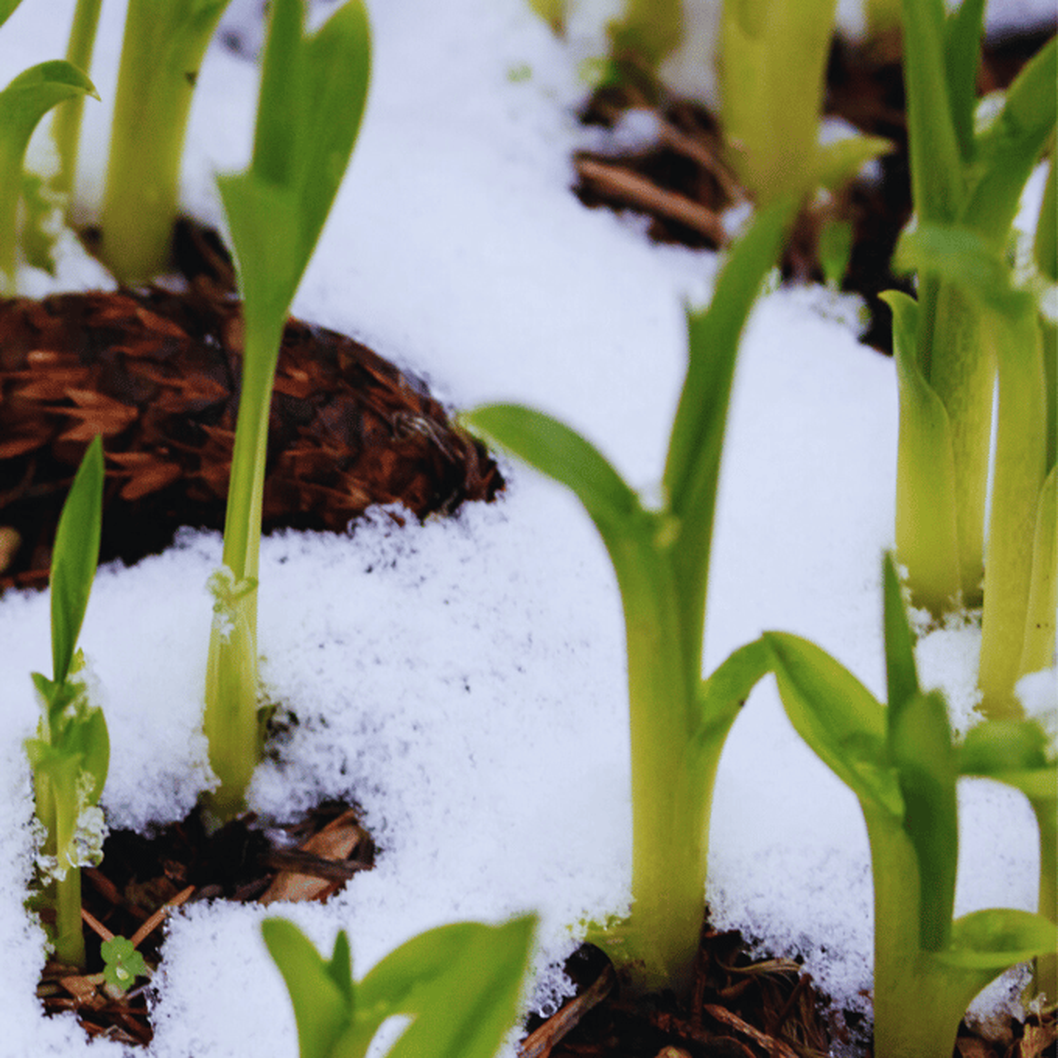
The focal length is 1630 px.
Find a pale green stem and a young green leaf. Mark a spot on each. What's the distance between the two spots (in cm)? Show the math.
Pale green stem: pixel (241, 560), depth ≈ 28.0 cm
Young green leaf: pixel (924, 472), depth ≈ 31.3 cm
Gap in the image plane ≈ 12.6 cm
Depth gap = 31.3 − 28.0 = 3.3 cm
Distance = √(gap in the image plane² + depth gap²) = √(12.6² + 3.3²) = 13.0 cm
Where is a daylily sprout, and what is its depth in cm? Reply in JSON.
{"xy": [665, 616], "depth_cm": 24.6}
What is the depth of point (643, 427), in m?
0.387
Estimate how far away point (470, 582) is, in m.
0.345
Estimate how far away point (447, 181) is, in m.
0.447
